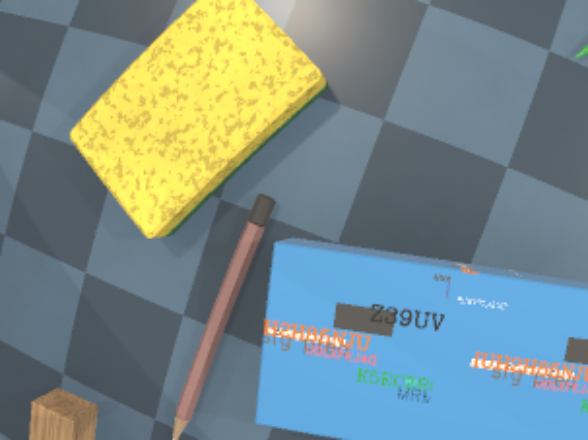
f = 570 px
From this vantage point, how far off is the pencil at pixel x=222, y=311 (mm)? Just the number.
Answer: 257
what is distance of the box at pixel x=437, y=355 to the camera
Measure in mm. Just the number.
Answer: 210
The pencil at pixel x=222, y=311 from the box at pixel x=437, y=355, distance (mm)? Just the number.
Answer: 101
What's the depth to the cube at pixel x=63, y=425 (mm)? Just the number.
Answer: 257
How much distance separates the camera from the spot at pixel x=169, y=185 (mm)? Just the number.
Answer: 245
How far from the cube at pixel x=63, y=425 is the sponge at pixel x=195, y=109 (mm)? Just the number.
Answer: 166
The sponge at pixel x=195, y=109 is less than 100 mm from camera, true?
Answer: no
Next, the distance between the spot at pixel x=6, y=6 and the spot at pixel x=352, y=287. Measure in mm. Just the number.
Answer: 258
